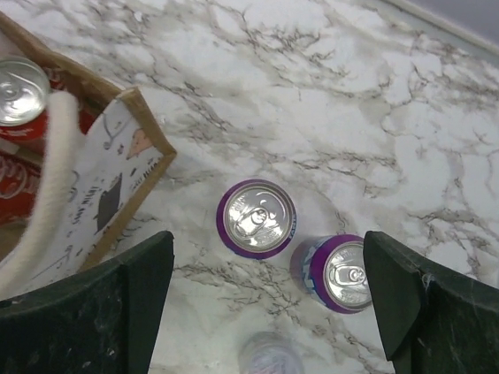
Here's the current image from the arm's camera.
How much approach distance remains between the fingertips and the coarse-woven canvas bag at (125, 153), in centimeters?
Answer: 12.3
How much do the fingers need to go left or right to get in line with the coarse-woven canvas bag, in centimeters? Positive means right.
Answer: -11.9
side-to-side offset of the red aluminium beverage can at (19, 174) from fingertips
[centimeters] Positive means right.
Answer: -20.9
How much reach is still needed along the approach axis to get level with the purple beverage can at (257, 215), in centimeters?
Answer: 7.8
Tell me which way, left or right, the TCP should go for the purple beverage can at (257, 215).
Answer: left
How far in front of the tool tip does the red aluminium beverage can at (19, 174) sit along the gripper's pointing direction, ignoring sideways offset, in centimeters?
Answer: 11.4
